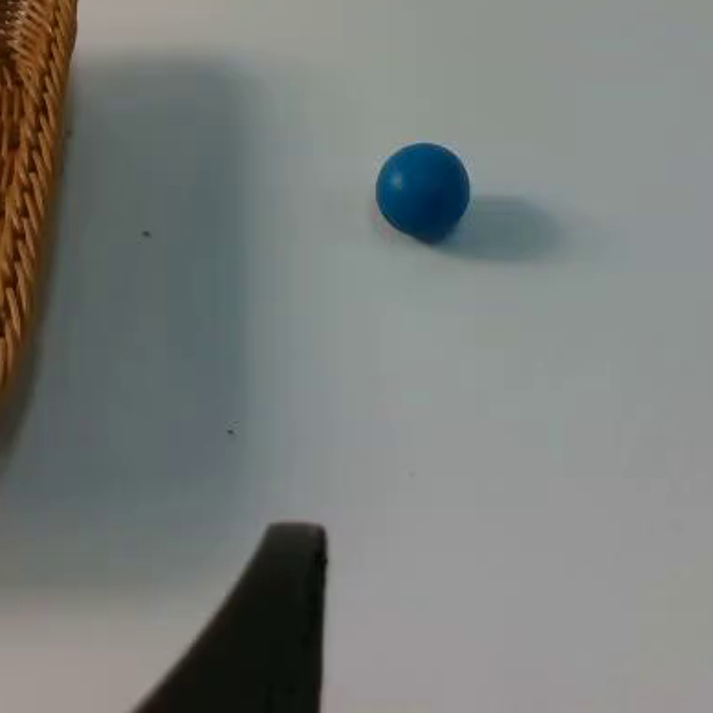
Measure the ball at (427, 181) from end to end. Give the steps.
True size ~ 4.3 cm
Opposite edges: (401, 233), (444, 148)
Apparent size = sqrt((444 - 401)**2 + (233 - 148)**2) = 95 px
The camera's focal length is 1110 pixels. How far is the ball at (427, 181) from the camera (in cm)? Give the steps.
Depth = focal length * true size / apparent size = 1110 * 4.3 / 95 = 50.2 cm
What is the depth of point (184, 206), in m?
0.542
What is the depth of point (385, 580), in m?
0.416
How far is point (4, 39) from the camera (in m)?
0.579
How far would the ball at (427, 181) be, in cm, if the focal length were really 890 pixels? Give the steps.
Depth = focal length * true size / apparent size = 890 * 4.3 / 95 = 40.3 cm
